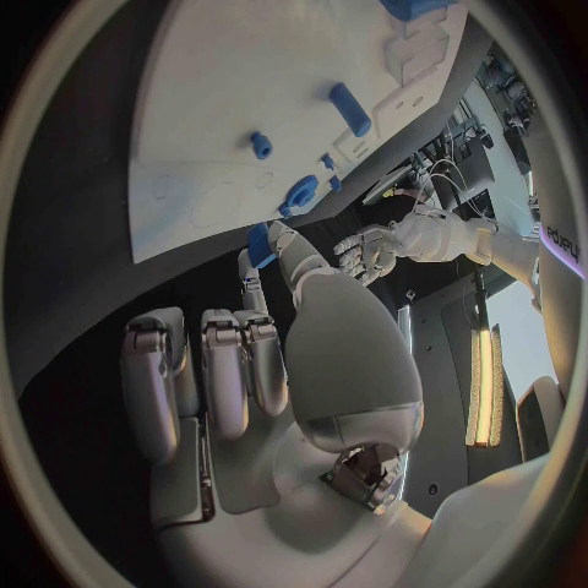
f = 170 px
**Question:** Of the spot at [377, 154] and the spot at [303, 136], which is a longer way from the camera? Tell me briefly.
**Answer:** Probably the spot at [377, 154].

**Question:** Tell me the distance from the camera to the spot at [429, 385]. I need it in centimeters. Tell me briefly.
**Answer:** The spot at [429, 385] sits about 112.2 cm away.

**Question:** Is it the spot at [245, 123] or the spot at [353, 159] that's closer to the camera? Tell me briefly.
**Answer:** Pretty sure it's the spot at [245, 123].

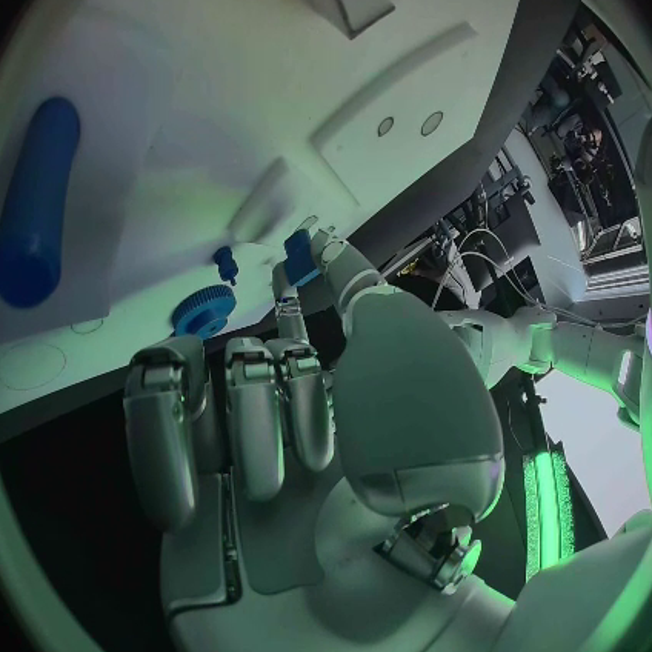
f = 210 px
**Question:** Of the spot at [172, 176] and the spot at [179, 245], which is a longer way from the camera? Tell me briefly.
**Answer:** Probably the spot at [179, 245].

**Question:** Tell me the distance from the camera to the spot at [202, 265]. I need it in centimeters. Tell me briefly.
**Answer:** The spot at [202, 265] sits about 12.9 cm away.

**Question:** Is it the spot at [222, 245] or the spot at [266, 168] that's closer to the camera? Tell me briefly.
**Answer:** Pretty sure it's the spot at [266, 168].

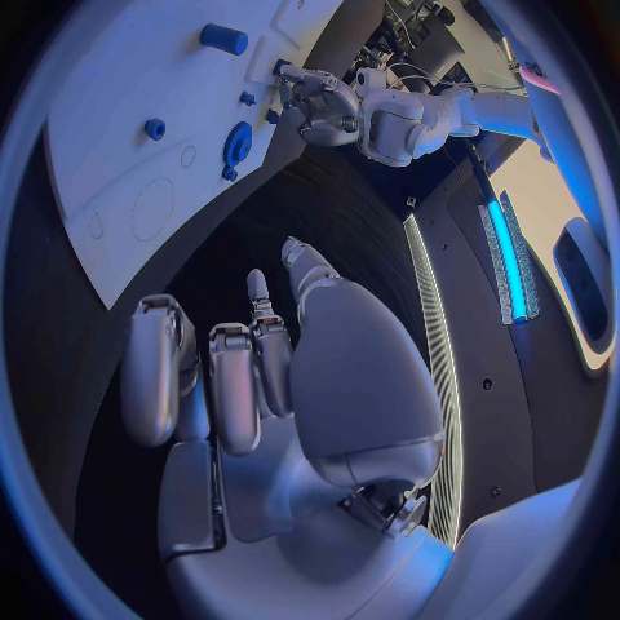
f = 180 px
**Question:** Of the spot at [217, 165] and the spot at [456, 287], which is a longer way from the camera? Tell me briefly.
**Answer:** Probably the spot at [456, 287].

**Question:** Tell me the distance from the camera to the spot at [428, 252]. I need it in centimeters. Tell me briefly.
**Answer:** The spot at [428, 252] sits about 163.6 cm away.

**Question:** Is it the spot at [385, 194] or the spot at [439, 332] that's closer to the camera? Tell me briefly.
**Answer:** Pretty sure it's the spot at [439, 332].

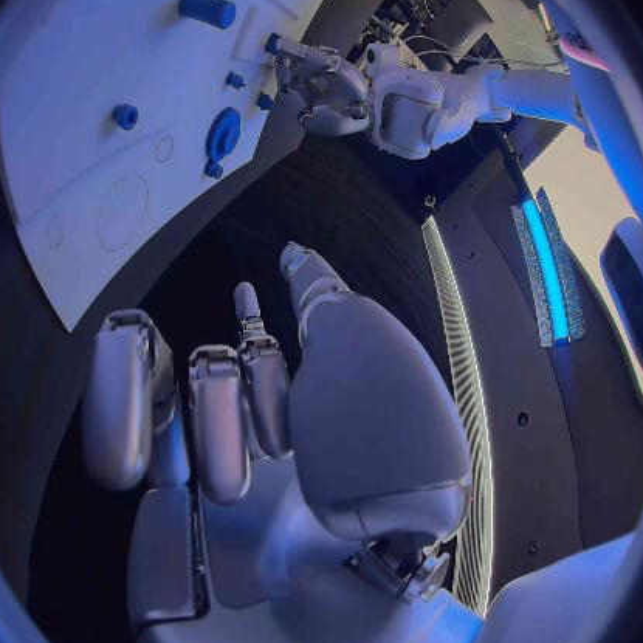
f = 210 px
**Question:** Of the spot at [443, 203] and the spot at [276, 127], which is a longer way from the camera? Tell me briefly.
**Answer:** Probably the spot at [443, 203].

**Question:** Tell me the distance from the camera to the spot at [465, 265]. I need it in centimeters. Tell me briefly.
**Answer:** The spot at [465, 265] sits about 158.8 cm away.

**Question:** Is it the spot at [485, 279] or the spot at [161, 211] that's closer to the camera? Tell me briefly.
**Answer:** Pretty sure it's the spot at [161, 211].

